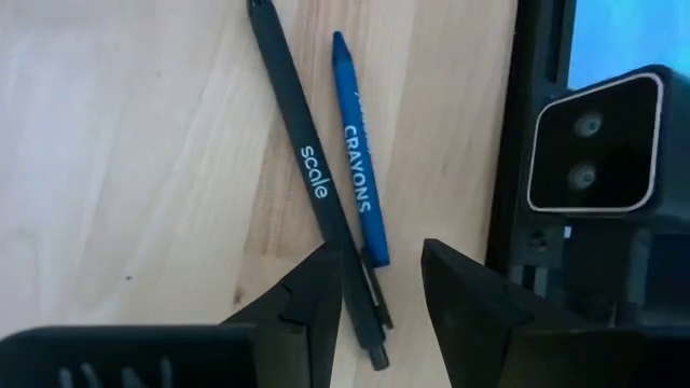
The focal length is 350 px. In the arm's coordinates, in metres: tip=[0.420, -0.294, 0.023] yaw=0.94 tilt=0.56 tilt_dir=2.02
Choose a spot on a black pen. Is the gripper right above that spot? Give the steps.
Black pen: pixel (313, 184)
Where the gripper would land: (364, 256)
Offset right in the image ≈ -0.019 m
Offset up in the image ≈ 0.024 m
Image right, in the arm's axes = (cos(yaw), sin(yaw)) = (cos(0.94), sin(0.94)) = (0.590, 0.808)
Image up, in the arm's axes = (-sin(yaw), cos(yaw)) = (-0.808, 0.590)
Move = offset right · image right + offset up · image up = -0.019 · (0.590, 0.808) + 0.024 · (-0.808, 0.590) = (-0.031, -0.001) m
Target = tip + move = (0.420, -0.294) + (-0.031, -0.001) = (0.389, -0.295) m
Length of the move = √((-0.031)² + (-0.001)²) = 0.031 m
Lined up (within 0.02 m)? 0.031 ≥ 0.02, so no
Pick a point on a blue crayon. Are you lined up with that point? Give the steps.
Blue crayon: pixel (361, 177)
Where the gripper would land: (364, 256)
Offset right in the image ≈ -0.002 m
Offset up in the image ≈ 0.028 m
Image right, in the arm's axes = (cos(yaw), sin(yaw)) = (cos(0.94), sin(0.94)) = (0.590, 0.808)
Image up, in the arm's axes = (-sin(yaw), cos(yaw)) = (-0.808, 0.590)
Move = offset right · image right + offset up · image up = -0.002 · (0.590, 0.808) + 0.028 · (-0.808, 0.590) = (-0.024, 0.015) m
Target = tip + move = (0.420, -0.294) + (-0.024, 0.015) = (0.396, -0.279) m
Length of the move = √((-0.024)² + 0.015²) = 0.028 m
Lined up (within 0.02 m)? 0.028 ≥ 0.02, so no
